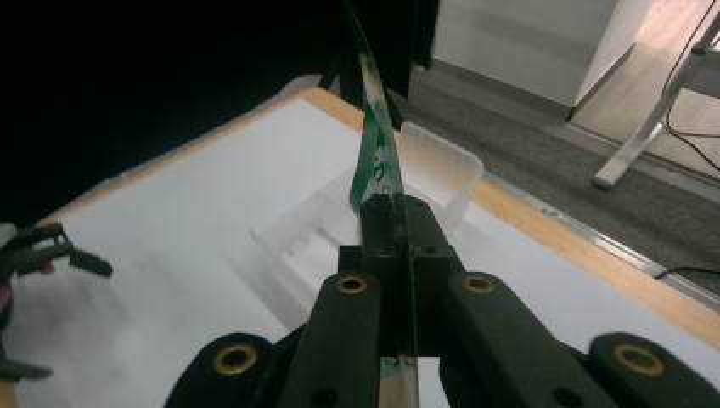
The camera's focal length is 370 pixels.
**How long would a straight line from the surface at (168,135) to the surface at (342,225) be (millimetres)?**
The distance is about 1184 millimeters.

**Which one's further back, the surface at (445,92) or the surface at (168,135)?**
The surface at (445,92), it's more distant.

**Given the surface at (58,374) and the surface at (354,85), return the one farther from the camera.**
The surface at (354,85).

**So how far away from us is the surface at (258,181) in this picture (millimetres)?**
Somewhere near 531 millimeters.

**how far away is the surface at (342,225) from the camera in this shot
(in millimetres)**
About 429 millimeters from the camera.

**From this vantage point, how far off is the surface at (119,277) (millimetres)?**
Roughly 430 millimeters from the viewpoint.

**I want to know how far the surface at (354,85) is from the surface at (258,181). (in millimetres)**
Around 1276 millimeters.

